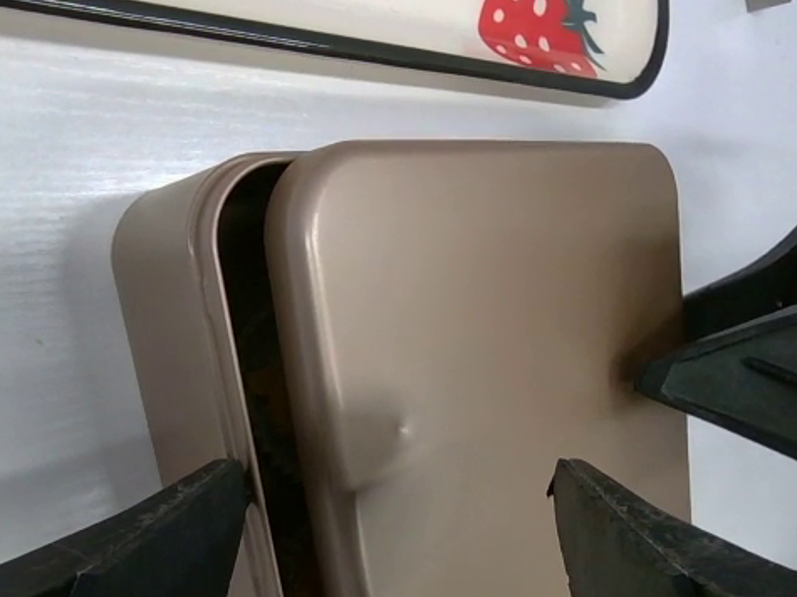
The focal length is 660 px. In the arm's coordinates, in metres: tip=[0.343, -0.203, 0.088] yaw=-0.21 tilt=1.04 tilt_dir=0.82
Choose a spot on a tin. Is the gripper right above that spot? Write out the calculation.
Tin: pixel (160, 304)
Where the gripper would land: (387, 467)
Offset right in the picture ≈ -0.038 m
Offset up in the picture ≈ 0.038 m
Picture right, in the arm's axes = (cos(yaw), sin(yaw)) = (cos(-0.21), sin(-0.21)) = (0.978, -0.208)
Picture up, in the arm's axes = (-sin(yaw), cos(yaw)) = (0.208, 0.978)
Move = offset right × picture right + offset up × picture up = -0.038 × (0.978, -0.208) + 0.038 × (0.208, 0.978) = (-0.029, 0.045) m
Target = tip + move = (0.343, -0.203) + (-0.029, 0.045) = (0.314, -0.158) m
Length of the move = √((-0.029)² + 0.045²) = 0.054 m
Lined up (within 0.02 m)? 0.054 ≥ 0.02, so no
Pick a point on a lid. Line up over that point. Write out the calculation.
Lid: pixel (468, 456)
Where the gripper would land: (387, 467)
Offset right in the picture ≈ 0.029 m
Offset up in the picture ≈ -0.001 m
Picture right, in the arm's axes = (cos(yaw), sin(yaw)) = (cos(-0.21), sin(-0.21)) = (0.978, -0.208)
Picture up, in the arm's axes = (-sin(yaw), cos(yaw)) = (0.208, 0.978)
Move = offset right × picture right + offset up × picture up = 0.029 × (0.978, -0.208) + (-0.001) × (0.208, 0.978) = (0.028, -0.007) m
Target = tip + move = (0.343, -0.203) + (0.028, -0.007) = (0.371, -0.210) m
Length of the move = √(0.028² + (-0.007)²) = 0.029 m
Lined up before moving (within 0.02 m)? 0.029 ≥ 0.02, so no
